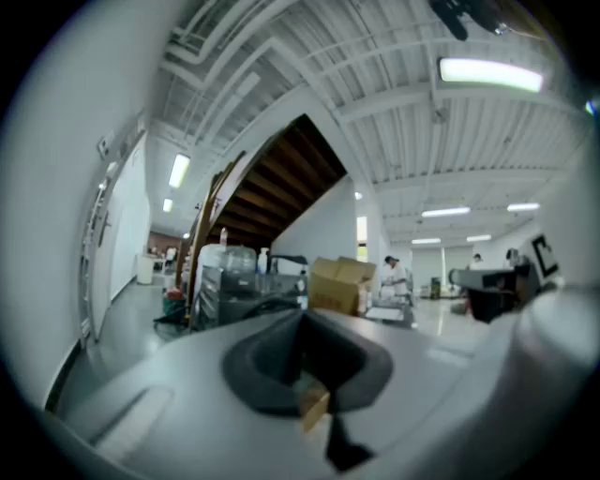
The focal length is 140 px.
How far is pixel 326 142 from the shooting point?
1648 mm

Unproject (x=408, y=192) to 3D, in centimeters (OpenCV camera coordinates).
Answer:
(232.4, -103.9, 254.5)

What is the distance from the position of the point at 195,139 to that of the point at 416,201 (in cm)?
436.1

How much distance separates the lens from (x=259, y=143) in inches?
60.17

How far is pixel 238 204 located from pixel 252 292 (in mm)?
1659

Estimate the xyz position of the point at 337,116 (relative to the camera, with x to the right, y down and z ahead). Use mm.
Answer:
(356, -1233, 1113)

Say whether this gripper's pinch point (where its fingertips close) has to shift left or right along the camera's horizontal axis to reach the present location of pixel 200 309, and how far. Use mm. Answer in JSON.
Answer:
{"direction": "left", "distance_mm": 656}

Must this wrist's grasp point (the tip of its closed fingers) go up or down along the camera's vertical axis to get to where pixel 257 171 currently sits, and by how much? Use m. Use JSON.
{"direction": "up", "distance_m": 0.962}

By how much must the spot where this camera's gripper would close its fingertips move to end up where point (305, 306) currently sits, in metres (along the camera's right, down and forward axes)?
(0.018, 0.389, 0.785)

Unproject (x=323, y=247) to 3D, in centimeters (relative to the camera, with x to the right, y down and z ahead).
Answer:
(36.8, 10.9, 226.0)

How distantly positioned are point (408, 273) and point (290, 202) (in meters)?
2.749

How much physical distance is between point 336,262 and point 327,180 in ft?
4.862

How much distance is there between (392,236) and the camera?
504.7 centimetres

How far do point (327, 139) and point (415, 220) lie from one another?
3.832 metres

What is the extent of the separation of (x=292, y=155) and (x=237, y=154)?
801 millimetres

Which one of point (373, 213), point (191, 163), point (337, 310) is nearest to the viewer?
point (337, 310)

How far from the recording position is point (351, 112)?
1.066 meters

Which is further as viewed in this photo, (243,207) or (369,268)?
(243,207)

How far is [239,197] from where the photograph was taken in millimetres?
1744

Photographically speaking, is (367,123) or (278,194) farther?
(278,194)

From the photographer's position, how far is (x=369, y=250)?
2634 millimetres

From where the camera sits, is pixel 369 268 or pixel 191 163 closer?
pixel 369 268

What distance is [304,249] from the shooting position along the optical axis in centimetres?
247.0

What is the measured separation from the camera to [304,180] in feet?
6.846

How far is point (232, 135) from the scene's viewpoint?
1546 millimetres

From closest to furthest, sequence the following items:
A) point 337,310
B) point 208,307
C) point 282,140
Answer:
point 208,307, point 337,310, point 282,140

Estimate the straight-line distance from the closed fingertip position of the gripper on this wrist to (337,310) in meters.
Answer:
1.331
